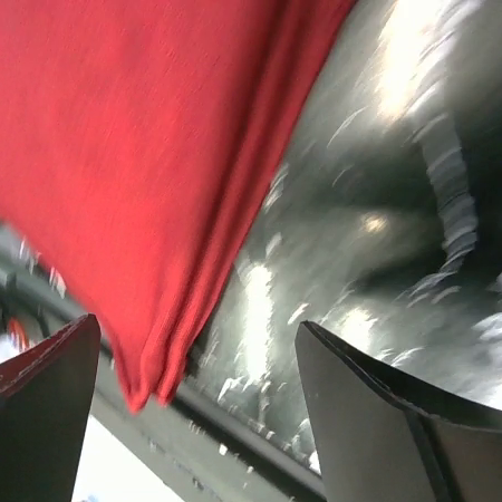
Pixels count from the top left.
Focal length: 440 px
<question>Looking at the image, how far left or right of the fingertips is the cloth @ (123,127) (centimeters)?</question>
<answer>left by 3.0 centimeters</answer>
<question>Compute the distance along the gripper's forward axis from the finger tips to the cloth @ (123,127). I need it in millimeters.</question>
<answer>85 millimeters</answer>
